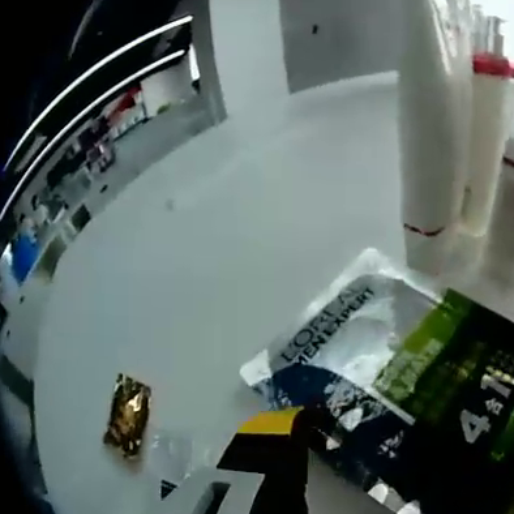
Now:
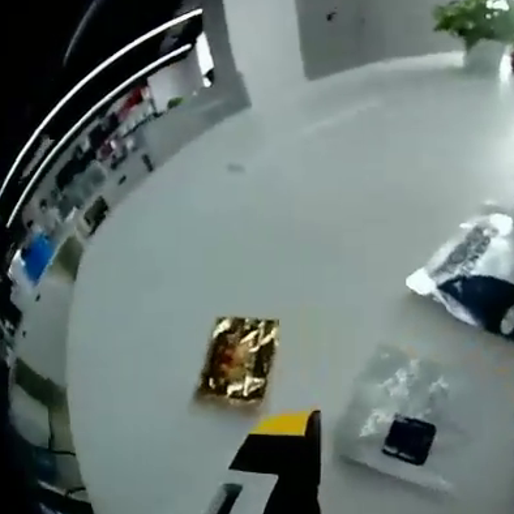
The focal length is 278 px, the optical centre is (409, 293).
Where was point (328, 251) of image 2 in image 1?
[196, 318]
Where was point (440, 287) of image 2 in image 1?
[273, 380]
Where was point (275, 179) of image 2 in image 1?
[190, 222]
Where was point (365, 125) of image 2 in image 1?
[291, 155]
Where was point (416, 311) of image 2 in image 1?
[246, 403]
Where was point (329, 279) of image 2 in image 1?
[189, 352]
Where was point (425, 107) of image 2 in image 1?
[363, 130]
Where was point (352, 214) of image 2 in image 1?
[227, 274]
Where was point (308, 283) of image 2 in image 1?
[175, 353]
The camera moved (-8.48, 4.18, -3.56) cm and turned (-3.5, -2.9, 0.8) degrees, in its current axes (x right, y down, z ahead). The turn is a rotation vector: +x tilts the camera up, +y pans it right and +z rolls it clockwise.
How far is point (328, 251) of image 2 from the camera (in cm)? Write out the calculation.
In image 1: (196, 318)
Lens distortion: too large to triangulate
Depth ≈ 20.0 cm
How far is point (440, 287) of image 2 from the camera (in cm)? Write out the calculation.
In image 1: (273, 380)
Lens distortion: too large to triangulate
Depth ≈ 17.0 cm
